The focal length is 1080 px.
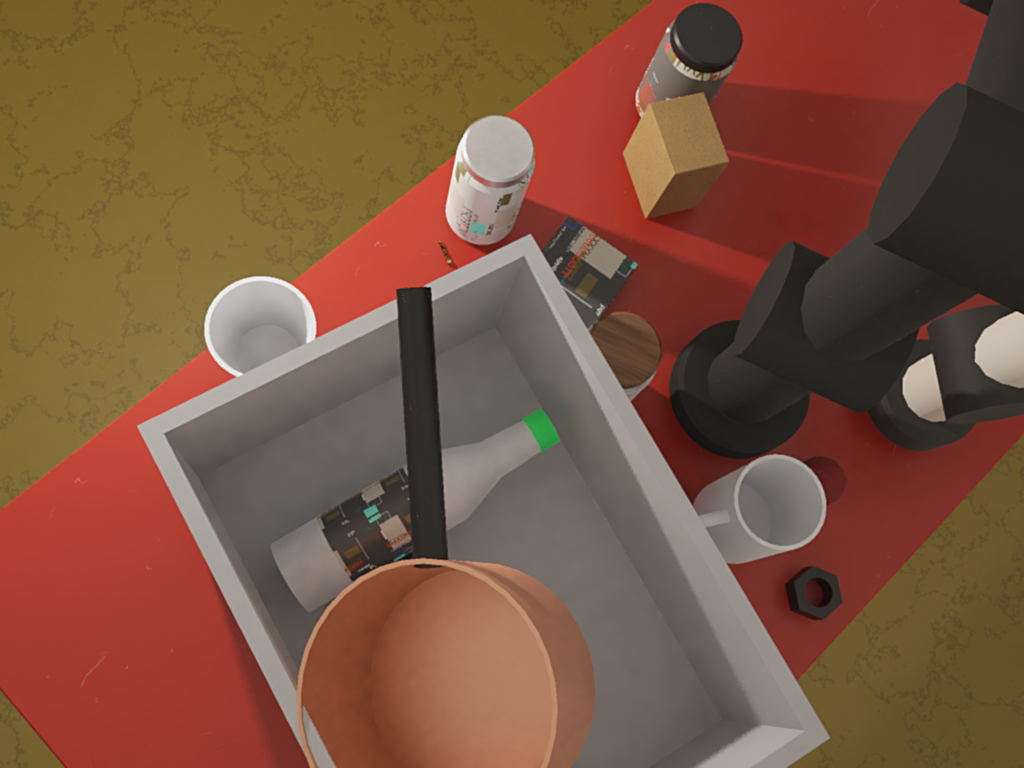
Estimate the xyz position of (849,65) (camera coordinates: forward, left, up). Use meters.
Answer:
(1.055, -0.330, 0.311)

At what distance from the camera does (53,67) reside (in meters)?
1.767

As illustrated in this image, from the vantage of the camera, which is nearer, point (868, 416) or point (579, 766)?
point (579, 766)

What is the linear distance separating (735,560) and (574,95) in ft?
1.466

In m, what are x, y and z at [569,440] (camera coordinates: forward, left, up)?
(0.892, -0.047, -0.047)

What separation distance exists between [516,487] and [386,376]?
0.142 metres

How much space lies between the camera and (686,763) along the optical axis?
2.639ft

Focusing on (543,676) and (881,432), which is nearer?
(543,676)

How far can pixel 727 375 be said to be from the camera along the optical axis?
86.5cm

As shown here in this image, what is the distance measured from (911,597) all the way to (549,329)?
1.191m

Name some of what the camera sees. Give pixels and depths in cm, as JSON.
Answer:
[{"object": "box", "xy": [675, 155], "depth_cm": 89.8}, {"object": "jar", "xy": [490, 179], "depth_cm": 83.0}]

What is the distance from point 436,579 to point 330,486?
16.5 centimetres

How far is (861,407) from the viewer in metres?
0.752

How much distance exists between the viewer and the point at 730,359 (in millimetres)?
858

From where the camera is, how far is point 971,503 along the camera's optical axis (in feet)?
5.907

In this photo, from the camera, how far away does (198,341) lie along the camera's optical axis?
1686 millimetres

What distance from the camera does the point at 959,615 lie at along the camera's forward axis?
5.734 ft

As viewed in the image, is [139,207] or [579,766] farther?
[139,207]
